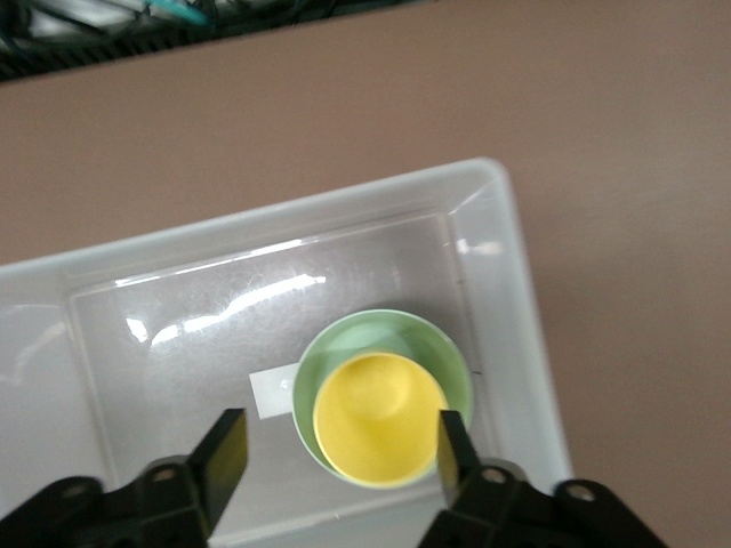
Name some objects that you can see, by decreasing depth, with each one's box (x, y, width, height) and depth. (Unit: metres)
- clear plastic bin: [0, 160, 570, 386]; 0.326 m
- green bowl: [292, 309, 182, 168]; 0.301 m
- yellow cup: [313, 352, 134, 137]; 0.291 m

